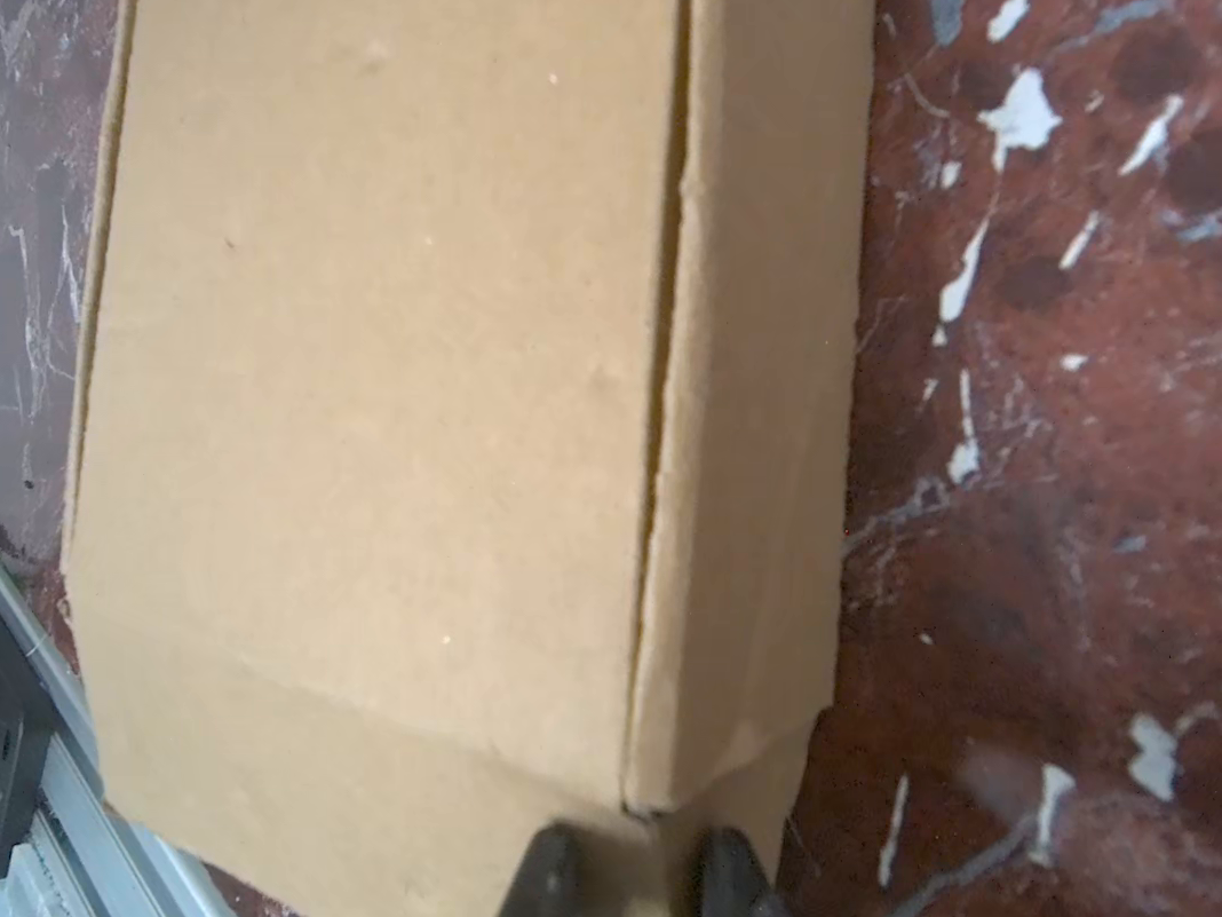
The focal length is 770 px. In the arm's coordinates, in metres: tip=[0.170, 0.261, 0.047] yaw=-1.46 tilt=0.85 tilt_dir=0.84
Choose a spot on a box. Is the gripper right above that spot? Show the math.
Box: pixel (469, 346)
Going straight down, the gripper lands at: (619, 864)
Error right in the image ≈ -0.016 m
Error up in the image ≈ 0.060 m
Image right, in the arm's axes = (cos(yaw), sin(yaw)) = (cos(-1.46), sin(-1.46)) = (0.111, -0.994)
Image up, in the arm's axes = (-sin(yaw), cos(yaw)) = (0.994, 0.111)
Move = error right * image right + error up * image up = -0.016 * (0.111, -0.994) + 0.060 * (0.994, 0.111) = (0.058, 0.023) m
Goal = tip + move = (0.170, 0.261) + (0.058, 0.023) = (0.228, 0.284) m
Distance to move = sqrt(0.058^2 + 0.023^2) = 0.062 m
Lined up (within 0.02 m)? 0.062 >= 0.02, so no
